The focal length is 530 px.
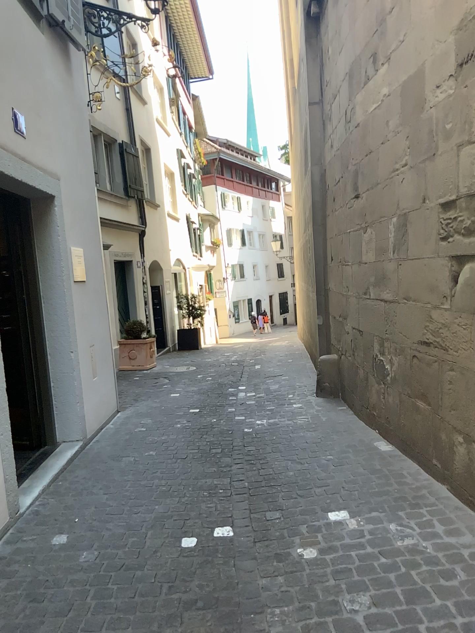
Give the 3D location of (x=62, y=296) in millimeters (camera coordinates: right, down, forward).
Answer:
(-1458, -148, 4355)

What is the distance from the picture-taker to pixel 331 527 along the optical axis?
108 inches

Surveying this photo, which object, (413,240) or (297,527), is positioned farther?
(413,240)

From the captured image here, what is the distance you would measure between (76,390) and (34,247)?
1249 millimetres

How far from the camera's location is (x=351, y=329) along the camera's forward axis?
16.3ft

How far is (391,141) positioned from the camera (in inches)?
144

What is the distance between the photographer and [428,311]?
127 inches

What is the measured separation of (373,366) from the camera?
4316 millimetres

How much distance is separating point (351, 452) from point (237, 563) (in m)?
1.64

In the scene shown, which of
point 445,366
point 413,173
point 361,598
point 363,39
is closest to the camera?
point 361,598

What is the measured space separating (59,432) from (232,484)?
1.75 m

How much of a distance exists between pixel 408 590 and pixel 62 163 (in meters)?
3.96

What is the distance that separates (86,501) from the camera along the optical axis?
10.8 feet

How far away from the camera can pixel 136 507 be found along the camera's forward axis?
10.4 feet

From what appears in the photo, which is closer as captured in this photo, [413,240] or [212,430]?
[413,240]

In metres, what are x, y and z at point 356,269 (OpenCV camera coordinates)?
(1.05, -0.40, 4.68)

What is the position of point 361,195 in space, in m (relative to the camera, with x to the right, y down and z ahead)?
(1.03, -1.00, 4.41)

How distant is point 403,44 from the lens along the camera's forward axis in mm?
3436

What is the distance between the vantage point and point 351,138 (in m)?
4.65

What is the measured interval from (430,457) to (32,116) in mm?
3614

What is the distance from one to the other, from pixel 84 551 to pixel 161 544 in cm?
38

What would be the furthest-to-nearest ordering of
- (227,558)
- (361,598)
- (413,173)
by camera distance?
1. (413,173)
2. (227,558)
3. (361,598)

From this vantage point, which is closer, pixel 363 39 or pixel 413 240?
pixel 413 240
